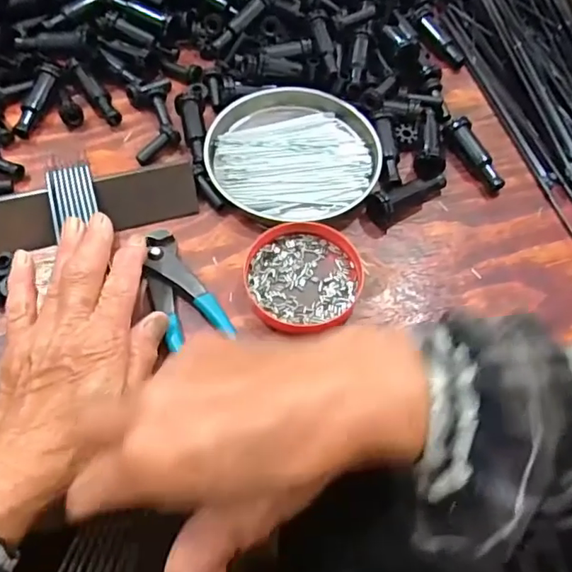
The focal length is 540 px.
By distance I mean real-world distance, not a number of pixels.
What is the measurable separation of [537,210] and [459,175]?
6.6 cm

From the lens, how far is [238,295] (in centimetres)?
37.3

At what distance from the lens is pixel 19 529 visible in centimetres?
26.5

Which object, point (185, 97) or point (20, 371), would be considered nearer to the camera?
point (20, 371)

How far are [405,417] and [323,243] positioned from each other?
0.689ft

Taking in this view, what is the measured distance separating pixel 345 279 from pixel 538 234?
15.8 cm

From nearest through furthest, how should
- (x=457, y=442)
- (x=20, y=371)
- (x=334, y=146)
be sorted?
(x=457, y=442), (x=20, y=371), (x=334, y=146)

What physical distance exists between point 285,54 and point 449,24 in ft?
0.594

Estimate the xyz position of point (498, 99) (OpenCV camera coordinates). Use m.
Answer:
(0.192, -0.168, 0.481)

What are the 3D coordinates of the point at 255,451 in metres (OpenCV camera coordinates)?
(-0.011, 0.060, 0.195)

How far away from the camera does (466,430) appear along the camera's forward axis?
0.639 feet

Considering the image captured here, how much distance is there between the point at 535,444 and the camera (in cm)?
18.5

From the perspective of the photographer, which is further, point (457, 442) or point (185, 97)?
point (185, 97)

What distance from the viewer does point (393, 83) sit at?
0.448m

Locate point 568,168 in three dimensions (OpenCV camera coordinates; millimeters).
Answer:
(231, -96, 435)

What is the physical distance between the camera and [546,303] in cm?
37.7

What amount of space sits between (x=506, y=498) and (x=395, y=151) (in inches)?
11.85

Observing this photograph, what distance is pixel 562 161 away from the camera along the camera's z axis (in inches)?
17.23

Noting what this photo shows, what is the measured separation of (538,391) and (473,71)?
1.312 ft

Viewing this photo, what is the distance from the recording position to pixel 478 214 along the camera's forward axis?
41.9 cm

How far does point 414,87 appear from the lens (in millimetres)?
466

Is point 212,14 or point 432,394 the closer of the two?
point 432,394

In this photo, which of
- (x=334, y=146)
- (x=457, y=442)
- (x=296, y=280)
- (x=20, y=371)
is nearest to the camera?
(x=457, y=442)
